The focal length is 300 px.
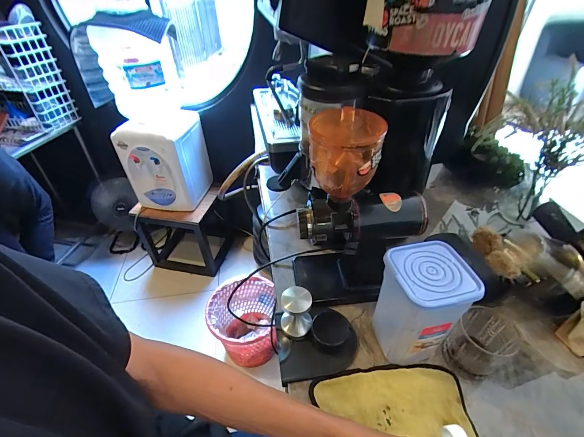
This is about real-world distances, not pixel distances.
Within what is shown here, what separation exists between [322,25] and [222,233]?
5.448 ft

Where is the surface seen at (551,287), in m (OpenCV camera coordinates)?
(0.470, 0.125, 0.538)

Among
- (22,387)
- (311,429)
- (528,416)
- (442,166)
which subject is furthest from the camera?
(442,166)

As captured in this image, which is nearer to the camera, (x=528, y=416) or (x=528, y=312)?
(x=528, y=416)

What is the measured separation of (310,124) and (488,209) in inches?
31.08

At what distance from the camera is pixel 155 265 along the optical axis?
73.11 inches

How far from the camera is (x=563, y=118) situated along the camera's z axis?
630 mm

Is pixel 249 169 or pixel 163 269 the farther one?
pixel 163 269

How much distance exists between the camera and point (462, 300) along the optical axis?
0.372 meters

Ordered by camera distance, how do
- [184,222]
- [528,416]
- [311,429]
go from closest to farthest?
[311,429]
[528,416]
[184,222]

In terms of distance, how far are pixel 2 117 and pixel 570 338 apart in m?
2.161

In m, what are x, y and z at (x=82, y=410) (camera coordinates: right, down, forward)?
(-0.157, 0.144, 0.222)

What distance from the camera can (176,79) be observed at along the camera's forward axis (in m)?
1.263

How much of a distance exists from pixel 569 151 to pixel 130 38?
1.440m

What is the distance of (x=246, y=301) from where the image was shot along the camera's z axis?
1.472 m

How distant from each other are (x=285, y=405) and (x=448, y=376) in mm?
303

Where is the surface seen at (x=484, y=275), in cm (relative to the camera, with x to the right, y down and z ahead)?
(40.3, 12.1, 62.3)

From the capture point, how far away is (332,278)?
621mm

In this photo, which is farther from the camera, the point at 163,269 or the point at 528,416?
the point at 163,269

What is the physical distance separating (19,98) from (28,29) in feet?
1.523

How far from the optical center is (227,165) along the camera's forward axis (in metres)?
1.686

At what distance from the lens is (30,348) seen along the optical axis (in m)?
0.205

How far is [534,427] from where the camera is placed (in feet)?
1.426
